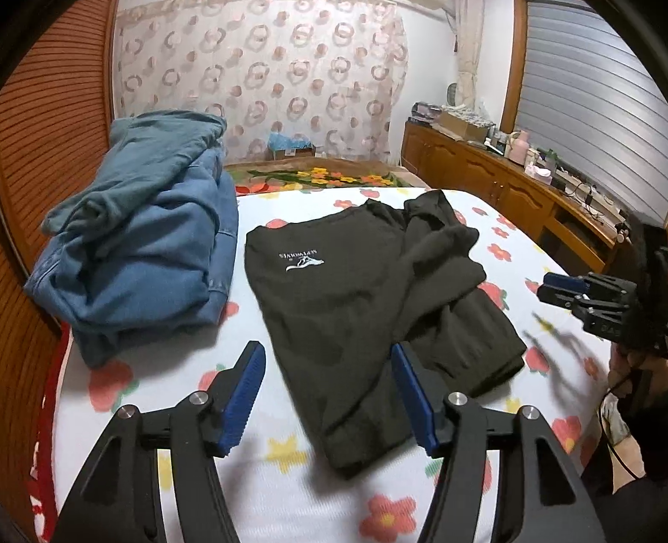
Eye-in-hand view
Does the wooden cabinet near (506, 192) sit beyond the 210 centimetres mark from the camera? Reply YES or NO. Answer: NO
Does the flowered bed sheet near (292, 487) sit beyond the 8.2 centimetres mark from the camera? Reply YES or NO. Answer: YES
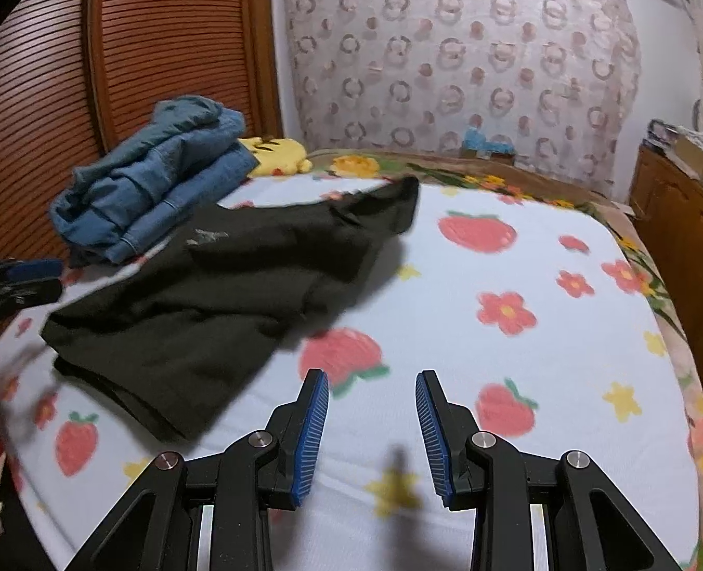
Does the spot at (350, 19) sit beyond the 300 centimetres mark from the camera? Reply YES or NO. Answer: NO
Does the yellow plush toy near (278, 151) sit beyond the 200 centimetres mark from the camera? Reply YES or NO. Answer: NO
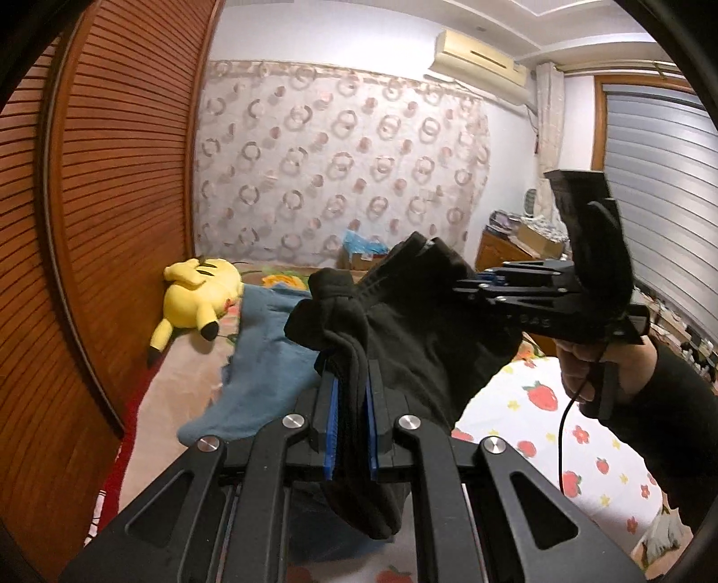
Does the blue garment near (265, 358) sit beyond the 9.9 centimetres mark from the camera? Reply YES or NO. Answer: YES
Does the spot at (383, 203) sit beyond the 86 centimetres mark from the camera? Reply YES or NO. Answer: YES
